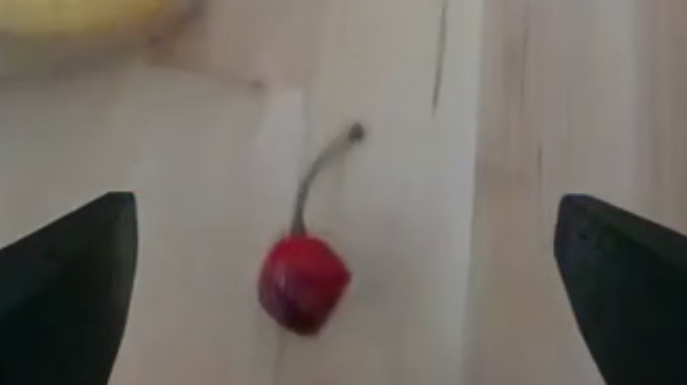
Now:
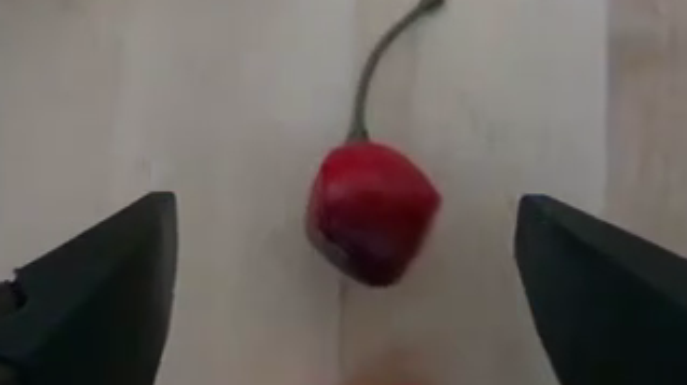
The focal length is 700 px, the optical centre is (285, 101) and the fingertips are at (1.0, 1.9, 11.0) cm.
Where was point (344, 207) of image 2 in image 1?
[284, 278]
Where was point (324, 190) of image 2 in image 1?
[271, 266]
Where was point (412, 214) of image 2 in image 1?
[332, 285]
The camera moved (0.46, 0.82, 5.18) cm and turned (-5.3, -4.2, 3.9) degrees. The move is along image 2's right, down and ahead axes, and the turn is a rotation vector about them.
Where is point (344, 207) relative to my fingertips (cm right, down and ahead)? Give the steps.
In image 1: (284, 278)
Lens distortion: small
Without the rotation = (284, 278) rotated by (5.3, 4.2, -3.9) degrees = (345, 209)
Parallax in y = 209 - 207 = 2 px, too small to triangulate
Depth ≈ 10.5 cm
Right of the camera = (x - centre x) · depth / focal length = (344 - 285) · 10.5 / 700 = 0.9 cm
Down from the camera = (y - centre y) · depth / focal length = (207 - 101) · 10.5 / 700 = 1.6 cm
From the fingertips = (right, down, depth) - fingertips = (0.9, 1.6, 10.5) - (1.0, 1.9, 11.0) = (-0.1, -0.3, -0.5) cm
Is that point where the fingertips would close? yes
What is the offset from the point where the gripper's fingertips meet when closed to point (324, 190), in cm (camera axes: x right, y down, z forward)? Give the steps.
In image 1: (271, 266)
Lens distortion: small
Without the rotation = (271, 266) rotated by (5.3, 4.2, -3.9) degrees = (331, 198)
Parallax in y = 198 - 190 = 8 px, too small to triangulate
Depth ≈ 10.7 cm
Right of the camera = (x - centre x) · depth / focal length = (324 - 285) · 10.7 / 700 = 0.6 cm
Down from the camera = (y - centre y) · depth / focal length = (190 - 101) · 10.7 / 700 = 1.4 cm
From the fingertips = (right, down, depth) - fingertips = (0.6, 1.4, 10.7) - (1.0, 1.9, 11.0) = (-0.4, -0.5, -0.3) cm
Is that point where the fingertips would close? yes
